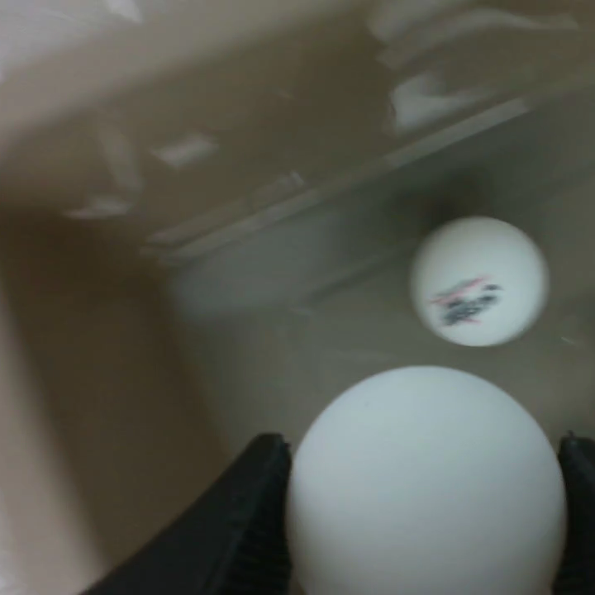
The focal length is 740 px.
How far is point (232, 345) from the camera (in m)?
0.24
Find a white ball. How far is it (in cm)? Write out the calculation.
Pixel: (427, 492)
Edge pixels: (290, 480), (562, 480)
Size in pixels = 562 - 290 = 272 px
True size ≈ 3.8 cm
Distance from the camera = focal length * true size / size in pixels = 740 * 3.8 / 272 = 10.3 cm
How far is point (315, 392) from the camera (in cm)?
24.0
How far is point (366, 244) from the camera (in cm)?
24.7
